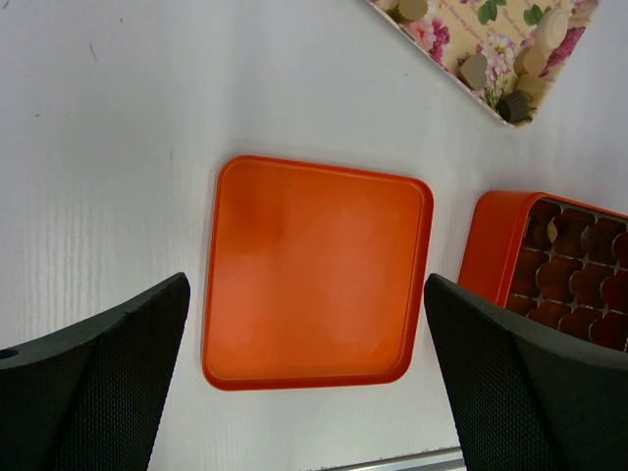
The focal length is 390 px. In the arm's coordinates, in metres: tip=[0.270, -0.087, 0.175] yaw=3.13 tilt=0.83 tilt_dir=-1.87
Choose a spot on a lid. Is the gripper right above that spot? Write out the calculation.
Lid: pixel (319, 245)
Spot straight below the gripper: (247, 242)
Error right in the picture ≈ 0.060 m
Error up in the picture ≈ -0.004 m
Picture right, in the arm's axes = (cos(yaw), sin(yaw)) = (cos(3.13), sin(3.13)) = (-1.000, 0.012)
Picture up, in the arm's axes = (-sin(yaw), cos(yaw)) = (-0.012, -1.000)
Move = error right × picture right + error up × picture up = 0.060 × (-1.000, 0.012) + (-0.004) × (-0.012, -1.000) = (-0.060, 0.005) m
Target = tip + move = (0.270, -0.087) + (-0.060, 0.005) = (0.210, -0.082) m
Distance to move = √((-0.060)² + 0.005²) = 0.060 m
Lined up (within 0.02 m)? 0.060 ≥ 0.02, so no
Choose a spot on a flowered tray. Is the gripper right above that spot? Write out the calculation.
Flowered tray: pixel (456, 29)
Spot straight below the gripper: (247, 242)
Error right in the picture ≈ 0.180 m
Error up in the picture ≈ 0.179 m
Picture right, in the arm's axes = (cos(yaw), sin(yaw)) = (cos(3.13), sin(3.13)) = (-1.000, 0.012)
Picture up, in the arm's axes = (-sin(yaw), cos(yaw)) = (-0.012, -1.000)
Move = error right × picture right + error up × picture up = 0.180 × (-1.000, 0.012) + 0.179 × (-0.012, -1.000) = (-0.182, -0.177) m
Target = tip + move = (0.270, -0.087) + (-0.182, -0.177) = (0.088, -0.264) m
Distance to move = √((-0.182)² + (-0.177)²) = 0.254 m
Lined up (within 0.02 m)? 0.254 ≥ 0.02, so no
